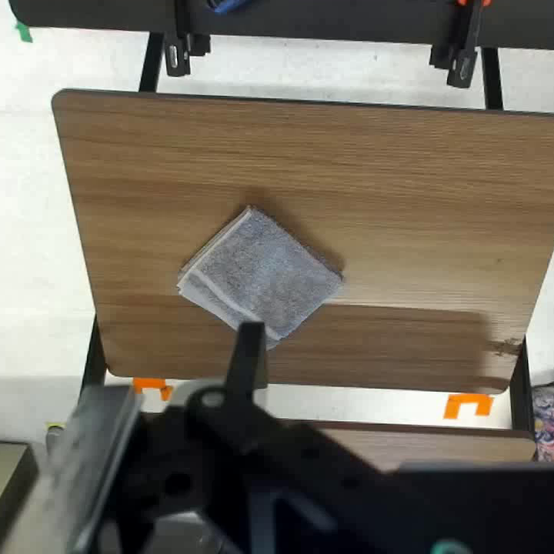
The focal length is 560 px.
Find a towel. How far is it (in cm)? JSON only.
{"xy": [268, 269], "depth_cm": 72.5}
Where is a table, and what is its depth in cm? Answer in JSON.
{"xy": [411, 191], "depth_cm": 69.3}
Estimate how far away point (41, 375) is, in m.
1.91
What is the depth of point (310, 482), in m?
0.08
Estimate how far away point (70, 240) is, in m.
1.59
